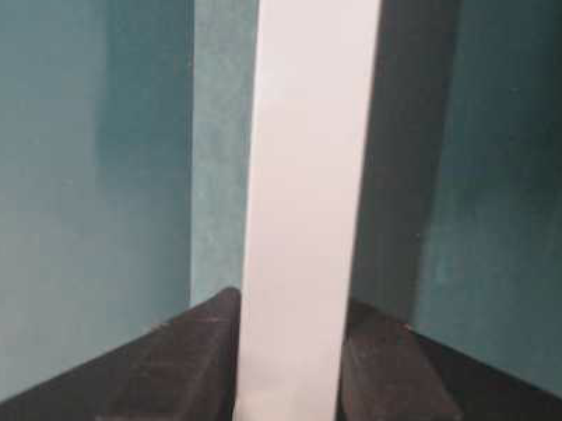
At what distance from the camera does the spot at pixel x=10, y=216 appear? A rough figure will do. Approximately 18 centimetres.
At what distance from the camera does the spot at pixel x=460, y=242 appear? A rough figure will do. Approximately 18 centimetres.
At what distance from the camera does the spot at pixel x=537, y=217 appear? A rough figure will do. Approximately 18 centimetres.
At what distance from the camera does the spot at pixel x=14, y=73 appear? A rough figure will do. Approximately 17 centimetres.
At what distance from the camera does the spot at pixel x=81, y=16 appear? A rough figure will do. Approximately 17 centimetres.
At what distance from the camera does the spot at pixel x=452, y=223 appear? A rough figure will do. Approximately 18 centimetres.
